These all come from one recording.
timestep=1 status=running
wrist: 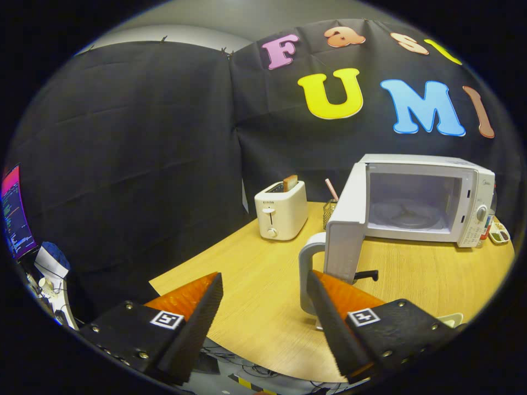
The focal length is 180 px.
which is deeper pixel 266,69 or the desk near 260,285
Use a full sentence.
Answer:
Measured from the camera, the farther of pixel 266,69 and the desk near 260,285 is pixel 266,69.
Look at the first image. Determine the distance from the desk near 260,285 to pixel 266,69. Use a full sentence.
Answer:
The Euclidean distance from the desk near 260,285 to pixel 266,69 measures 118.1 cm.
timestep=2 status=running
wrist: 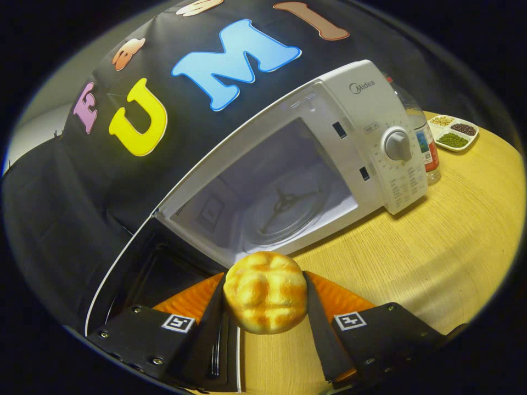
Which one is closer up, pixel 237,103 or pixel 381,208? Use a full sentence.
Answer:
Pixel 237,103 and pixel 381,208 differ in depth, and the closer of them is pixel 381,208.
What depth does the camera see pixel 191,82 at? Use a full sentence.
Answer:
Pixel 191,82 lies at roughly 43.9 cm from the camera.
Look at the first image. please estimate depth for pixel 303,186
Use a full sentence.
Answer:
The camera sees pixel 303,186 at a depth of 62.2 cm.
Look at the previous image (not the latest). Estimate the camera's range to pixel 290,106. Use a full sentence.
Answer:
The distance between the camera and pixel 290,106 comes out to 81.3 cm.
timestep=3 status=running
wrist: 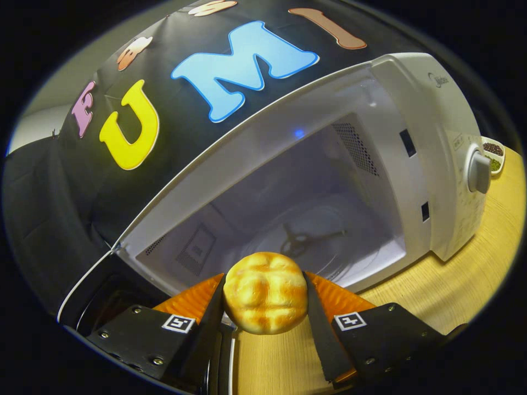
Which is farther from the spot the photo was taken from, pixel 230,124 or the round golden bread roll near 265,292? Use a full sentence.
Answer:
Comparing how far pixel 230,124 and the round golden bread roll near 265,292 are from the camera, the farther is pixel 230,124.
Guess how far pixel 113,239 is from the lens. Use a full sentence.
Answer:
In camera coordinates, pixel 113,239 has a depth of 59.4 cm.
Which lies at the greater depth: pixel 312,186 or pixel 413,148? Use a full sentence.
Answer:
Depth comparison of pixel 312,186 and pixel 413,148: the farther is pixel 312,186.
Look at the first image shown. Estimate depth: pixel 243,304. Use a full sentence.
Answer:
The distance from the camera to pixel 243,304 is 31.3 cm.
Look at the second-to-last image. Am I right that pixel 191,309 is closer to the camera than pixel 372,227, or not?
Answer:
yes
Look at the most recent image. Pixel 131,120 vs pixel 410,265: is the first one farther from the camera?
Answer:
yes
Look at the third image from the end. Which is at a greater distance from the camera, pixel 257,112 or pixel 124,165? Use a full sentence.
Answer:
Checking pixel 257,112 against pixel 124,165, the farther from the camera turns out to be pixel 257,112.
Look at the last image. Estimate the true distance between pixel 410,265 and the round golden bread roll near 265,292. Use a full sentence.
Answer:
The distance separating pixel 410,265 and the round golden bread roll near 265,292 is roughly 19.3 cm.
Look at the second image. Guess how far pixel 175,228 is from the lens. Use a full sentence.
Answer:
Pixel 175,228 sits 26.2 cm from the camera.
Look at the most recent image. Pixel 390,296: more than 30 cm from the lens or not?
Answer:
no
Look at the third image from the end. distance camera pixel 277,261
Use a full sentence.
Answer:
Pixel 277,261 is at a depth of 45.6 cm.
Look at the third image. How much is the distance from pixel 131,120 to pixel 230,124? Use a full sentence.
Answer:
The real-world distance between pixel 131,120 and pixel 230,124 is approximately 37.4 cm.
